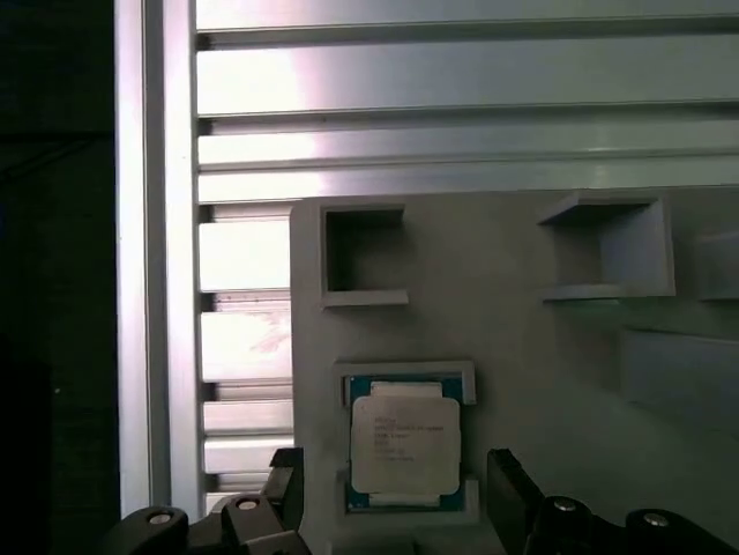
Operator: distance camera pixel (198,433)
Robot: 20.3 cm.
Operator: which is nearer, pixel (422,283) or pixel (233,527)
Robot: Pixel (233,527).
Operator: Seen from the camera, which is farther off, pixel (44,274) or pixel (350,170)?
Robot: Pixel (44,274).
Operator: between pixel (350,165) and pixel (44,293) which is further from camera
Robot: Pixel (44,293).
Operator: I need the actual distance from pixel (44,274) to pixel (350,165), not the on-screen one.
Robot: 111.8 cm.
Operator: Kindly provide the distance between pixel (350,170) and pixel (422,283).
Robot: 6.1 cm.
